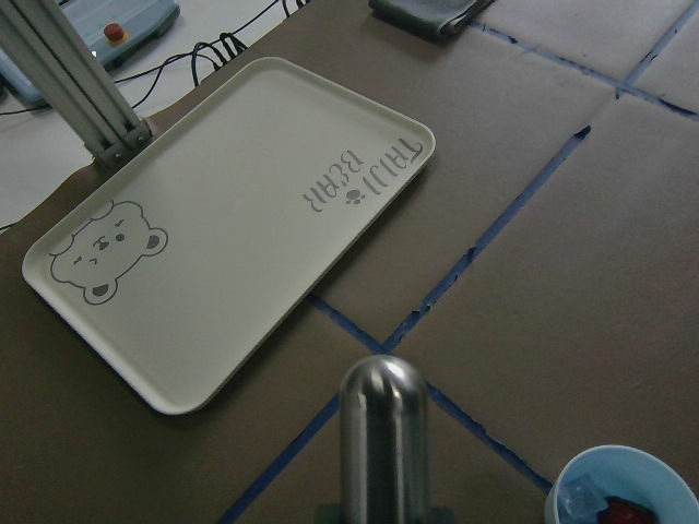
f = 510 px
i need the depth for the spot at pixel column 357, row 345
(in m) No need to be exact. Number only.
0.43
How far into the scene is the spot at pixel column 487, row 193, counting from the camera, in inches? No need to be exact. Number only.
19
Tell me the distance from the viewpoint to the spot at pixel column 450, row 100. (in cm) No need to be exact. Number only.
55
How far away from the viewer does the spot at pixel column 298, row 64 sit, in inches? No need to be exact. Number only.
24
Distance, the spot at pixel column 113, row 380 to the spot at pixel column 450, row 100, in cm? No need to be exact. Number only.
44
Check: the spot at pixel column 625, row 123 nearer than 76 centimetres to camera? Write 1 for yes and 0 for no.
1
